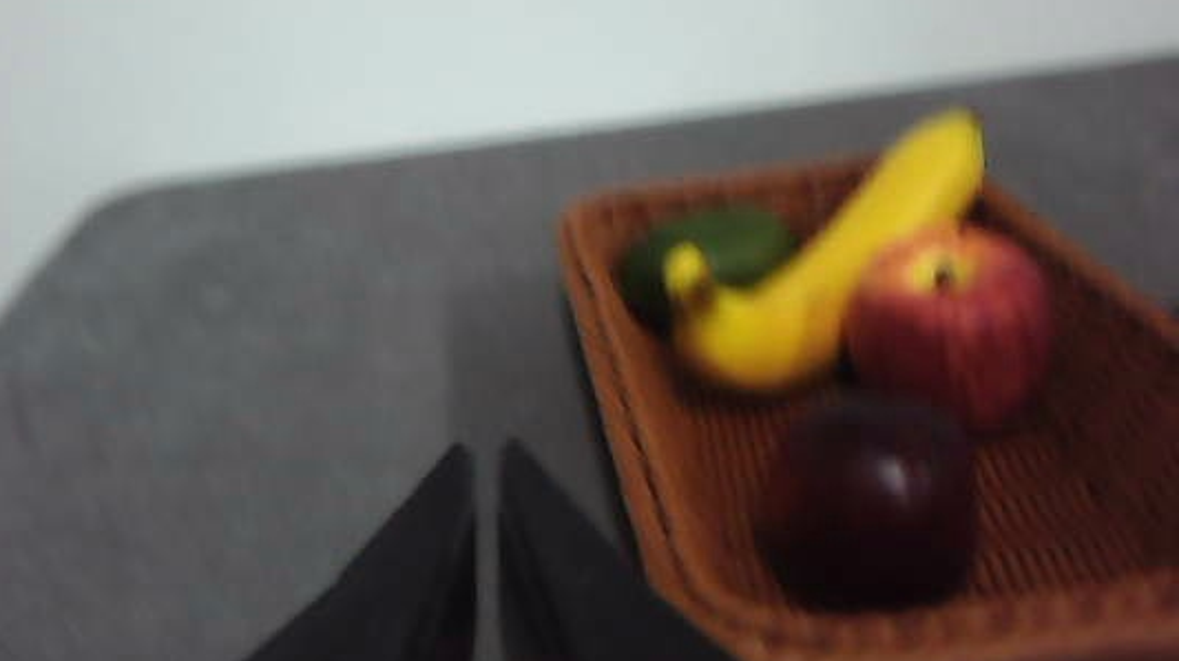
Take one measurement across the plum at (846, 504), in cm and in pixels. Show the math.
Physical span: about 6.4 cm
Endpoints: (757, 504), (974, 504)
Span in the image = 974 - 757 = 217 px
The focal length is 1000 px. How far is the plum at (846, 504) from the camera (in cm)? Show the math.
Depth = focal length * physical span / span in the image = 1000 * 6.4 / 217 = 29.5 cm
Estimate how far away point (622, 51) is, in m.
0.74
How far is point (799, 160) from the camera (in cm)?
66.0
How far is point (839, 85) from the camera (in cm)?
76.0
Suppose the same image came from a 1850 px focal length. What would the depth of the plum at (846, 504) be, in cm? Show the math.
Depth = focal length * physical span / span in the image = 1850 * 6.4 / 217 = 54.6 cm
